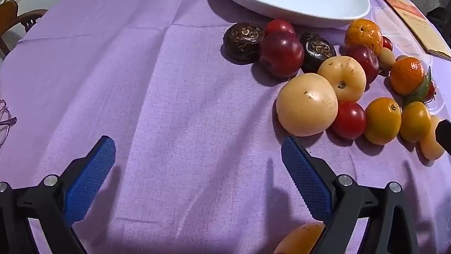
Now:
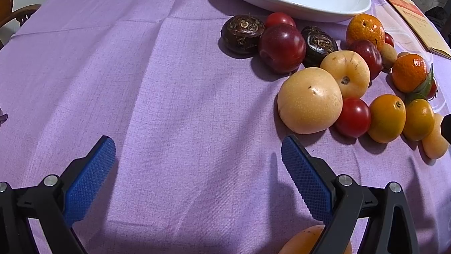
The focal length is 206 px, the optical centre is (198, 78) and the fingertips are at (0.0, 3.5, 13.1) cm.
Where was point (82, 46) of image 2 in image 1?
[90, 52]
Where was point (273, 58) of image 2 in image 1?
[272, 64]
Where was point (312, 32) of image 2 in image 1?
[310, 38]
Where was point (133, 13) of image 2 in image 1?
[138, 20]
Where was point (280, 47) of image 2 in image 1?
[279, 54]
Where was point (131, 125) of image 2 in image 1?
[138, 127]
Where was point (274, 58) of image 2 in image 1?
[273, 64]
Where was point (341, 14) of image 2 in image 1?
[339, 20]
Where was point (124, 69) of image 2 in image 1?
[130, 75]
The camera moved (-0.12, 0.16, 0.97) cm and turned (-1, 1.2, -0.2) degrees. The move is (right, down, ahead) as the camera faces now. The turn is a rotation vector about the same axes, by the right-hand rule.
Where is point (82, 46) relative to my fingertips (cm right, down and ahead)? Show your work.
In image 1: (90, 52)
Lens distortion: too large to triangulate
Depth by eye ≈ 21.5 cm
Right of the camera ≈ -13.8 cm
Down from the camera ≈ -3.8 cm
From the fingertips = (right, down, depth) − fingertips = (-13.8, -3.8, 21.5) − (0.0, 3.5, 13.1) = (-13.8, -7.3, 8.4) cm
Would closing now pinch that exact spot? no
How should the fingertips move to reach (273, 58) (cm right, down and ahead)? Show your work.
In image 1: (272, 64)
Lens distortion: small
Without the rotation = (272, 64) rotated by (1, -1.2, 0.2) degrees = (267, 61)
Disparity in x = 267 − 273 = -6 px, too small to triangulate
Depth by eye ≈ 15.4 cm
Right of the camera ≈ 5.9 cm
Down from the camera ≈ -1.5 cm
From the fingertips = (right, down, depth) − fingertips = (5.9, -1.5, 15.4) − (0.0, 3.5, 13.1) = (5.9, -5.0, 2.3) cm
Would closing now pinch that exact spot? no
